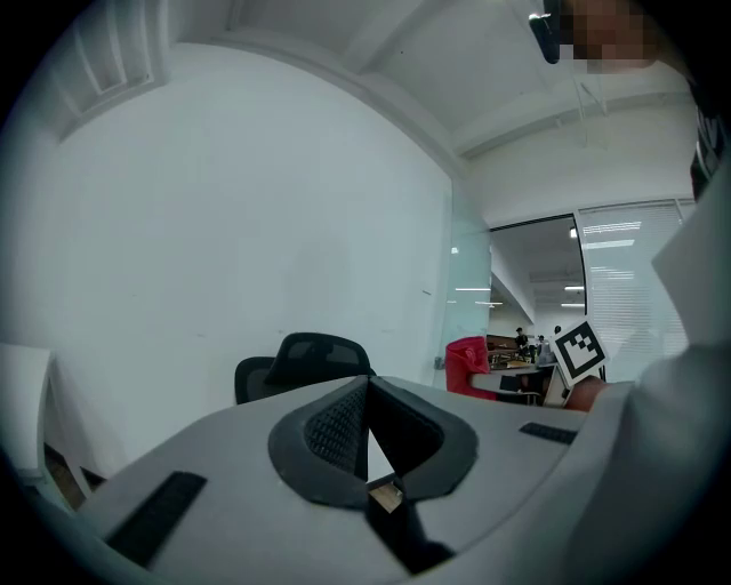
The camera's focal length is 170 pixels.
The camera sees the spot at column 262, row 303 at a depth of 55.5 centimeters.
Of the two, the spot at column 324, row 386 and the spot at column 488, row 303, the farther is the spot at column 488, row 303.
From the viewpoint of this photo, the spot at column 423, row 247 is 104.8 centimeters away.
Between the spot at column 273, row 392 and the spot at column 290, row 170, the nearer to the camera turns out to be the spot at column 273, row 392.
The spot at column 423, row 247 and the spot at column 262, row 303 sit about 93.9 centimeters from each other.
